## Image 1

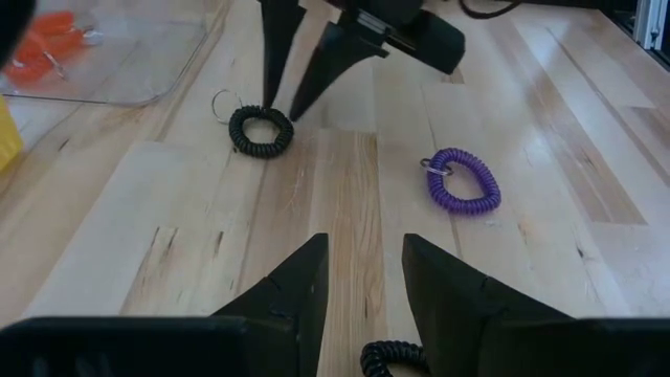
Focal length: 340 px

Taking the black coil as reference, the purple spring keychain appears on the right side in the photo.
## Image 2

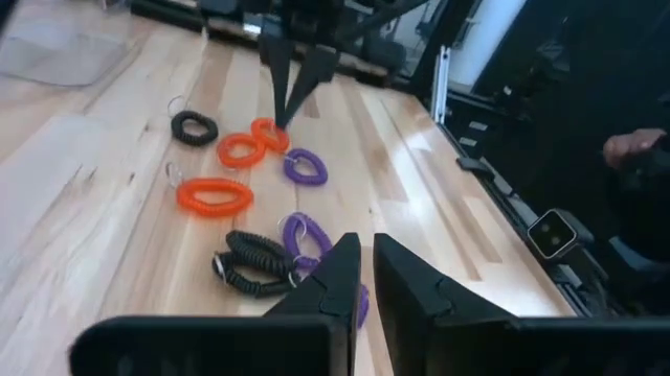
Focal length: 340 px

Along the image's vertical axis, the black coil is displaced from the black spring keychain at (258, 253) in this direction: up.
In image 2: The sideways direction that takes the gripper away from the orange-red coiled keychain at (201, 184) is right.
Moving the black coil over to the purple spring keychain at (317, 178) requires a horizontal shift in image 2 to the right.
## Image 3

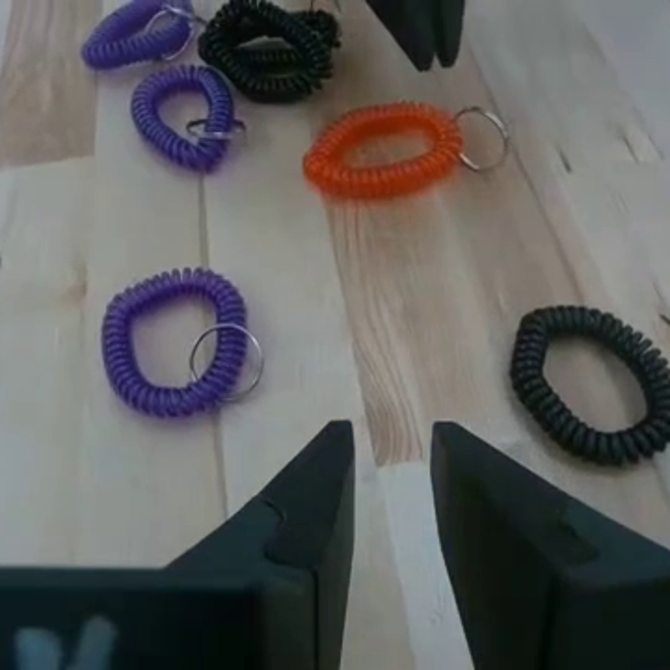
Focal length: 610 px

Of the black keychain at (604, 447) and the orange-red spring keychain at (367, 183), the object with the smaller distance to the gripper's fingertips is the black keychain.
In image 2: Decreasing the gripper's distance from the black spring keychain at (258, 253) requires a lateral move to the left.
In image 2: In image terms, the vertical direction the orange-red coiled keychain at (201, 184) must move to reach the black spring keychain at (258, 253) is down.
